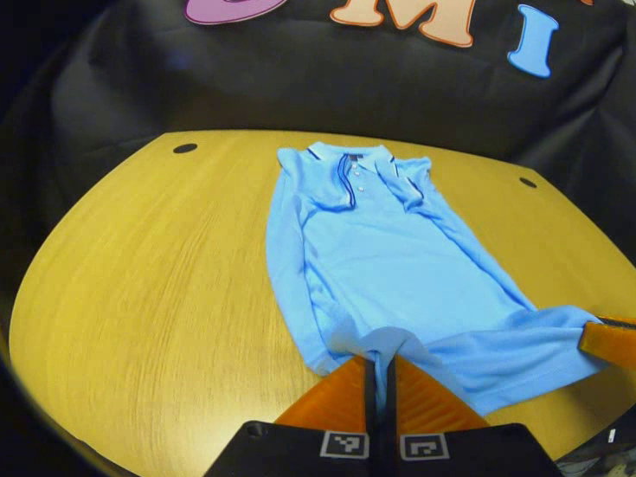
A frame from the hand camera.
### Locate the light blue polo shirt with one point.
x=387, y=268

### Where in the image can you see the black cloth wall?
x=352, y=95

